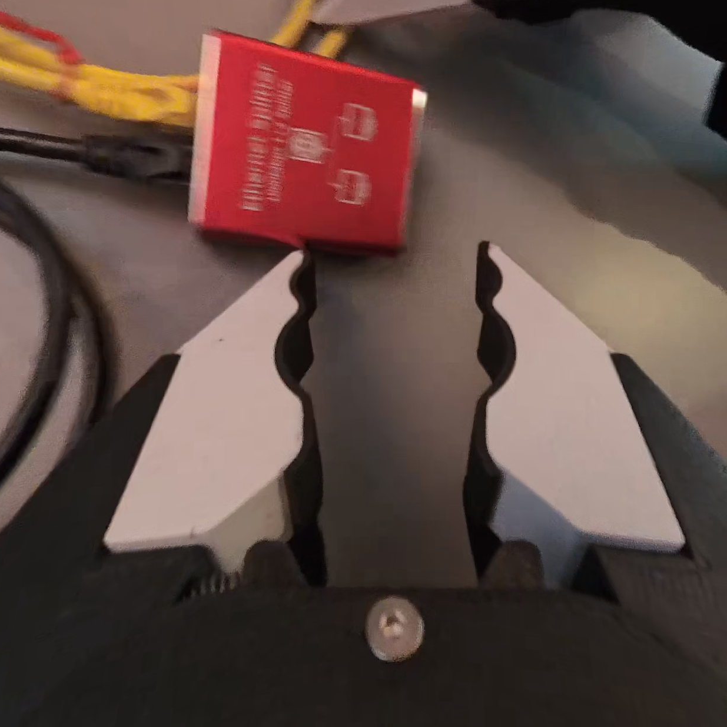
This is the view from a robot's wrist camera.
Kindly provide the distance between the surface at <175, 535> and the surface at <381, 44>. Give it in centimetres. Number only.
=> 19.0
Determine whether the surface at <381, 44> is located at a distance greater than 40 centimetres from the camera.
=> no
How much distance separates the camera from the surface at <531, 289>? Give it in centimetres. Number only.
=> 10.6
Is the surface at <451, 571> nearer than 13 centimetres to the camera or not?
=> no
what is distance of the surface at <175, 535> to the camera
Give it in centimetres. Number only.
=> 6.7
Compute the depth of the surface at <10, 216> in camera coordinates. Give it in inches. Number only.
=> 5.2
